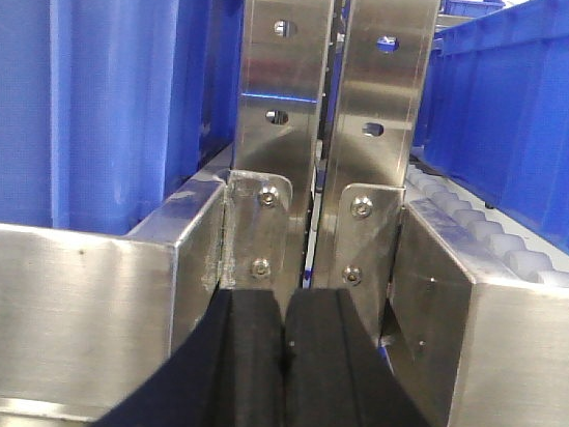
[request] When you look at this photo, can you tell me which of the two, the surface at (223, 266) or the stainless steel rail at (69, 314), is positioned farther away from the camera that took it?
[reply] The surface at (223, 266).
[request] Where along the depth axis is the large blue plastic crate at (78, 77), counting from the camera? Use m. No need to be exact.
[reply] Roughly 0.22 m.
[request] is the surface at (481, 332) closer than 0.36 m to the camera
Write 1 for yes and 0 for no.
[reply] 1
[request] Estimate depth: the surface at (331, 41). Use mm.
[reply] Roughly 292 mm.
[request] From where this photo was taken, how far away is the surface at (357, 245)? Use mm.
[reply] Roughly 320 mm.
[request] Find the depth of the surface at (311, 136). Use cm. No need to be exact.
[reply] Roughly 31 cm.
